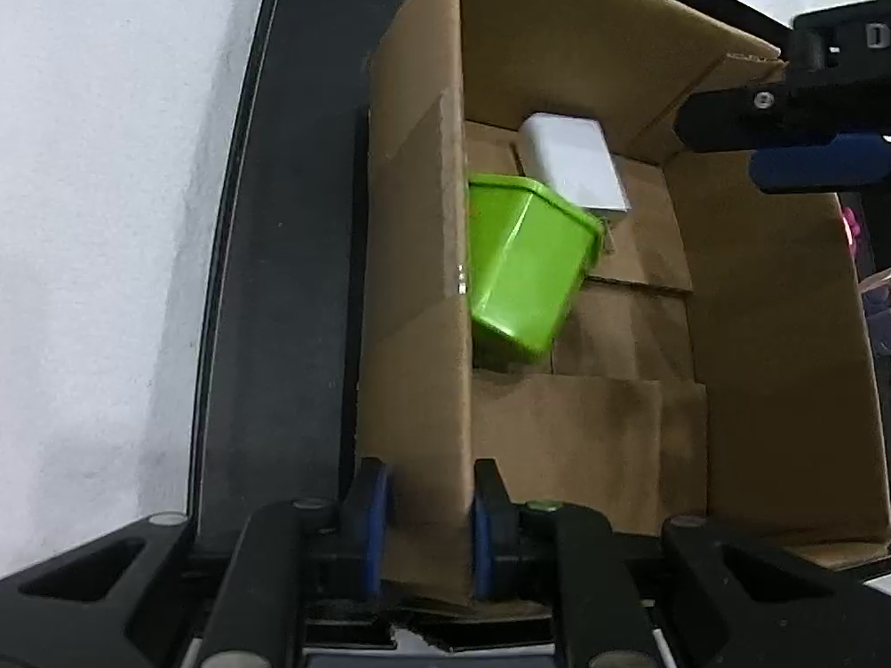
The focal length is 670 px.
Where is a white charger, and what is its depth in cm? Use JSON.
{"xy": [562, 152], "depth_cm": 26.2}
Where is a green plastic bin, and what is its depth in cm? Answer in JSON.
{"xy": [533, 244], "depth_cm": 21.4}
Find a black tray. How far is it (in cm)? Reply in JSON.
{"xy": [276, 393], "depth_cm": 22.8}
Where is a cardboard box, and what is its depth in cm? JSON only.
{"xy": [705, 377], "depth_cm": 27.4}
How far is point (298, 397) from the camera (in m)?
0.230
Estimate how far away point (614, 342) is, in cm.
27.1
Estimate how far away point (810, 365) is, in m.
0.214
